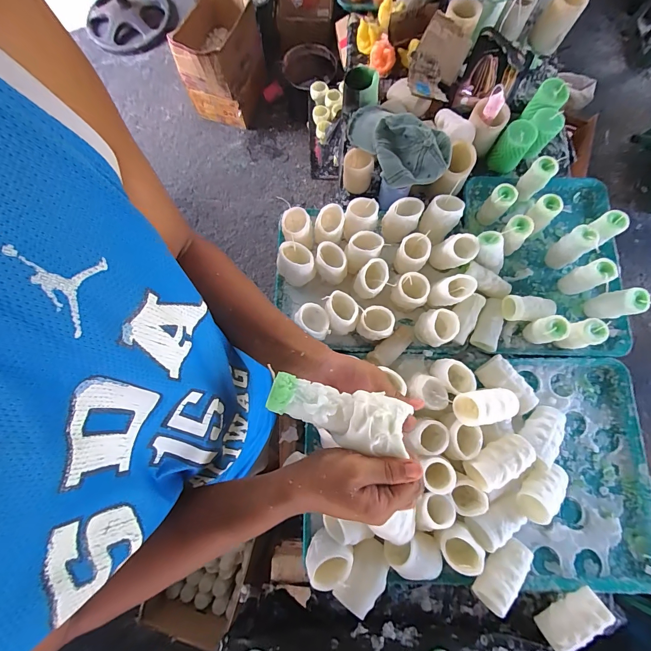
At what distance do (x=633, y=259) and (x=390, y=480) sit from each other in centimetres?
184.7

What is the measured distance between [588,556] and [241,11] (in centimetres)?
203.4

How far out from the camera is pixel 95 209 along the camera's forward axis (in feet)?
0.70

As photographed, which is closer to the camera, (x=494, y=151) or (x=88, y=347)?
(x=88, y=347)

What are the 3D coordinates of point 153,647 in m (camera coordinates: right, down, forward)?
(-0.607, 1.141, 1.191)

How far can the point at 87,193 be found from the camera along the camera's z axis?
208mm

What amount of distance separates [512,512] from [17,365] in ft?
2.43

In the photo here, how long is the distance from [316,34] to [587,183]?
1.42 meters

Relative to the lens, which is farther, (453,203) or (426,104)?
(426,104)

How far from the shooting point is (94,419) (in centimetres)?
24.8

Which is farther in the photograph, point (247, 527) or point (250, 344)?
point (250, 344)

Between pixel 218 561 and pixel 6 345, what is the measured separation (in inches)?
49.65

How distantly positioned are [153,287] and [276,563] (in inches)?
38.38

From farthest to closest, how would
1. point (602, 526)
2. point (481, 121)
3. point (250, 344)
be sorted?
point (481, 121) → point (602, 526) → point (250, 344)

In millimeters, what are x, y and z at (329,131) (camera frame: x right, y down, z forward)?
(10, -552, 954)

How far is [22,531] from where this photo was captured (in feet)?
0.66

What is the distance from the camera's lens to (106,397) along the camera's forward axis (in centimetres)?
25.8

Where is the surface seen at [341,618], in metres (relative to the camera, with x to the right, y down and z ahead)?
(0.030, 0.539, 0.618)

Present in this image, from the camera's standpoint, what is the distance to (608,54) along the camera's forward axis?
6.077 feet

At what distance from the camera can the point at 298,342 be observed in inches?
15.46

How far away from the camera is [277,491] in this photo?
0.33 meters

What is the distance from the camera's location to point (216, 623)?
3.560 ft

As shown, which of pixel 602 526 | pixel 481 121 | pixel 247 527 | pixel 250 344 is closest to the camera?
pixel 247 527
